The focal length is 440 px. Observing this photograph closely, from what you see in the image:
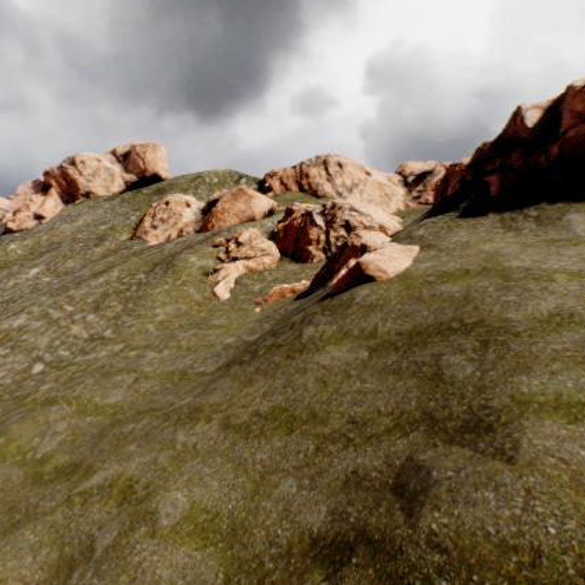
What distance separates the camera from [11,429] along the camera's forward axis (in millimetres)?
17385

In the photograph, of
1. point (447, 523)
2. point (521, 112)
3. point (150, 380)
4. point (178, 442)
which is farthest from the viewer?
point (521, 112)

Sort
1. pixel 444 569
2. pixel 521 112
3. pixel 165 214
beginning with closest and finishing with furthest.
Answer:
pixel 444 569, pixel 521 112, pixel 165 214

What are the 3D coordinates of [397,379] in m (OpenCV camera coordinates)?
(2.58, 2.12, 11.81)

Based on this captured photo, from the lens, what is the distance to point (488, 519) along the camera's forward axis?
6.99 metres

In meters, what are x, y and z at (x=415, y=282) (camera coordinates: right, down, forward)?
(4.18, -0.44, 15.89)

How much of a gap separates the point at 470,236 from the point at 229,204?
36.3 meters

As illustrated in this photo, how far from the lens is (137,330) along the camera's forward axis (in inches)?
1135

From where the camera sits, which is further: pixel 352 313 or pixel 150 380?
pixel 150 380

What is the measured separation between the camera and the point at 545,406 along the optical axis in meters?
8.57

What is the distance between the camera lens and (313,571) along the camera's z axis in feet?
25.3

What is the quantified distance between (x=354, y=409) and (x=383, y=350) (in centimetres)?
235

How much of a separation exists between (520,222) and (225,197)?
38707 millimetres

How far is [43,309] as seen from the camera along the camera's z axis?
117 feet

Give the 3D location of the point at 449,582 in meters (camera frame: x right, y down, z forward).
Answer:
(2.01, 3.74, 6.45)

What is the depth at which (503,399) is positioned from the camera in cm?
932

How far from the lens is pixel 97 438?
15.3 m

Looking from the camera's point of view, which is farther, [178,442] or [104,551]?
[178,442]

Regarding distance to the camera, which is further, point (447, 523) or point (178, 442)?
point (178, 442)

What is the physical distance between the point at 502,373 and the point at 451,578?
4.83 m

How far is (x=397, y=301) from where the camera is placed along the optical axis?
49.3 ft

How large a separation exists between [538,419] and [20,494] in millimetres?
13558

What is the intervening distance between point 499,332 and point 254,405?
22.5 feet
